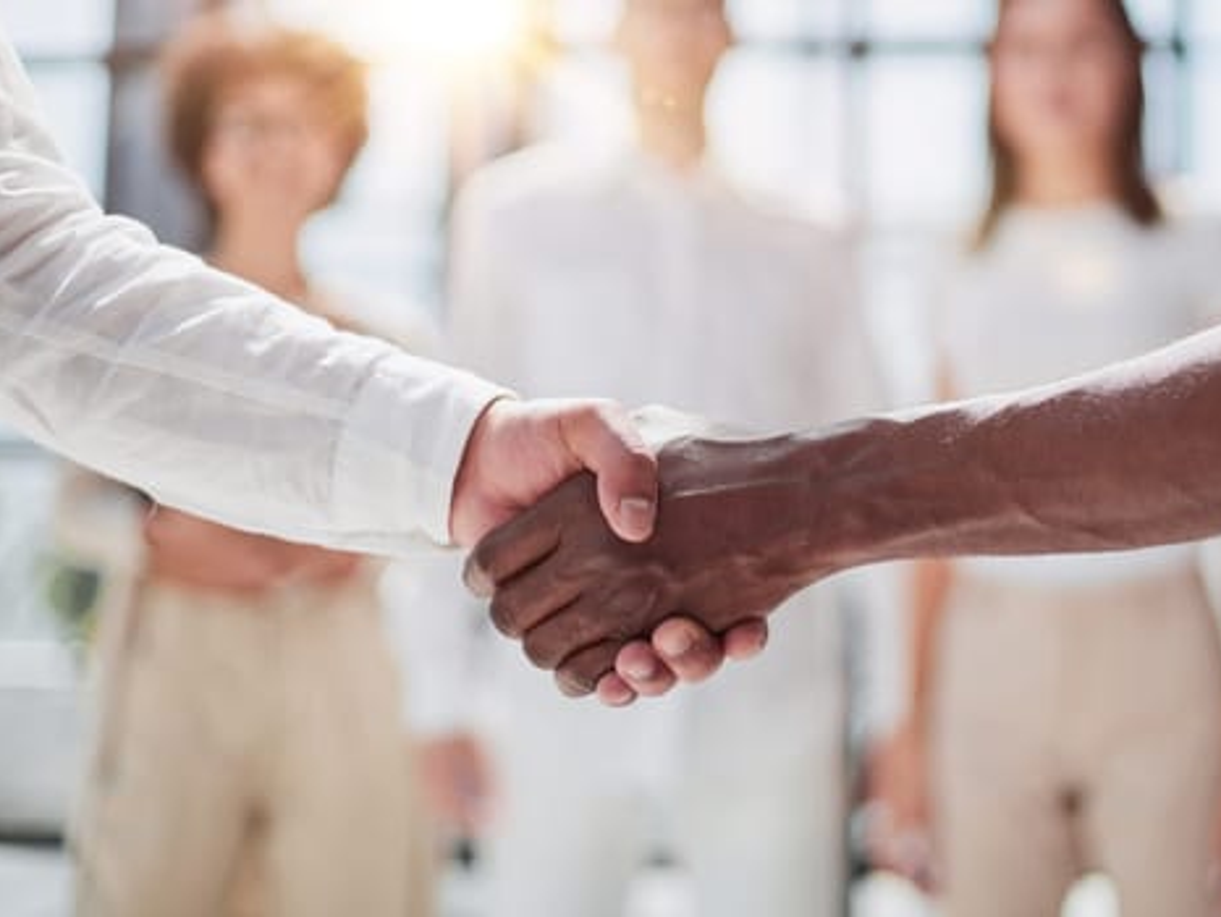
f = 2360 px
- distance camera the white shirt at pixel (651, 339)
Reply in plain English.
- Roughly 8.5 feet.
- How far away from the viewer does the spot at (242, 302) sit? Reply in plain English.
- Maybe 6.3 feet.
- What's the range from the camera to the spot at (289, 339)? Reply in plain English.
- It's roughly 6.2 feet from the lens.
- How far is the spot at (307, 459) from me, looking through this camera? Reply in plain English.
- Approximately 6.1 feet.
